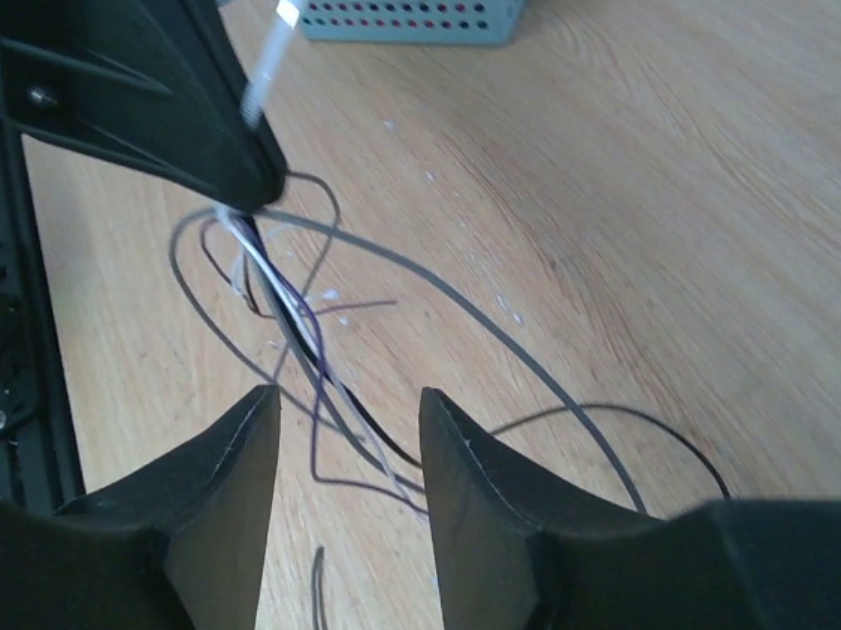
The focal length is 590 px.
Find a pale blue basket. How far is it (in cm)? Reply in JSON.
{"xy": [463, 6], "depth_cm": 43.3}
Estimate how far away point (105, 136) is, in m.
0.168
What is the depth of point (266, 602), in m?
0.322
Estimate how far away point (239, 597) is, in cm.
10.5
